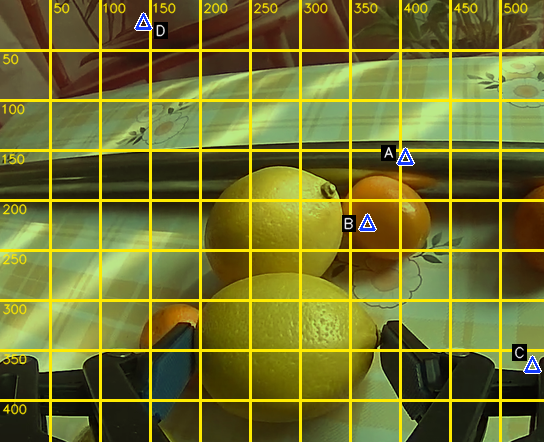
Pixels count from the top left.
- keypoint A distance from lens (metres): 0.203
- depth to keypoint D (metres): 0.550
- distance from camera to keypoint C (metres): 0.147
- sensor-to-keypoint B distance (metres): 0.189
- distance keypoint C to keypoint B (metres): 0.090
